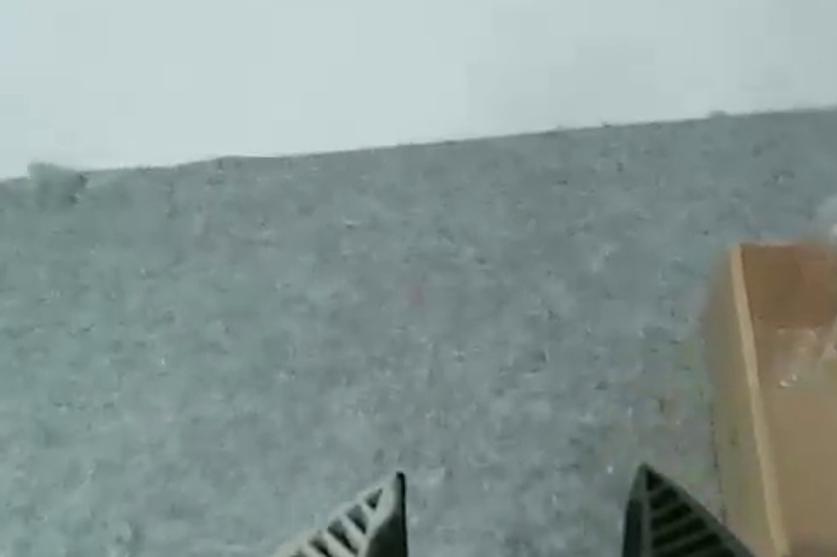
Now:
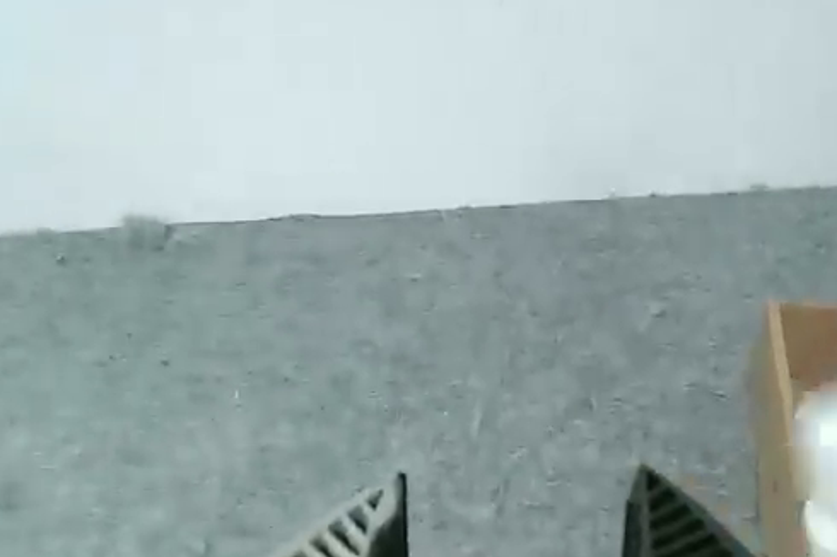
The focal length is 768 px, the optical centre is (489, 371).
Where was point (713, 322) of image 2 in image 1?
[669, 262]
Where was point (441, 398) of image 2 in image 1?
[384, 357]
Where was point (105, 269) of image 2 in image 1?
[11, 226]
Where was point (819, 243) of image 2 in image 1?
[778, 172]
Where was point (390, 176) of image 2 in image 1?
[320, 113]
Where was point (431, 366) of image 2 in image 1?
[372, 322]
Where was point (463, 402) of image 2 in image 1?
[408, 360]
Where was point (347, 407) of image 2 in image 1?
[283, 371]
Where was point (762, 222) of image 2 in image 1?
[719, 151]
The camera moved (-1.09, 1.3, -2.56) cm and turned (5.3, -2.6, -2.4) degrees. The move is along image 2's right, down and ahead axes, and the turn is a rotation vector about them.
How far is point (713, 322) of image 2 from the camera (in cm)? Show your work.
In image 1: (669, 262)
Lens distortion: small
Without the rotation = (669, 262) rotated by (-5.3, 2.6, 2.4) degrees = (707, 341)
Disparity in y = 341 - 322 = 19 px
Pixels from centre = 341 - 371 = -30 px
Depth = (focal length · move down - pixels from centre · move ahead) / disparity = (768 · 1.3 - (-30) · (-2.56)) / 19 = (998.4 - 76.8) / 19 = 921.6 / 19 = 48.5 cm
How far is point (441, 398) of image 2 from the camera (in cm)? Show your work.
In image 1: (384, 357)
Lens distortion: small
Without the rotation = (384, 357) rotated by (-5.3, 2.6, 2.4) degrees = (418, 424)
Disparity in y = 424 - 398 = 26 px
Pixels from centre = 424 - 371 = 53 px
Depth = (focal length · move down - pixels from centre · move ahead) / disparity = (768 · 1.3 - 53 · (-2.56)) / 26 = (998.4 - (-135.68)) / 26 = 1134.08 / 26 = 43.6 cm
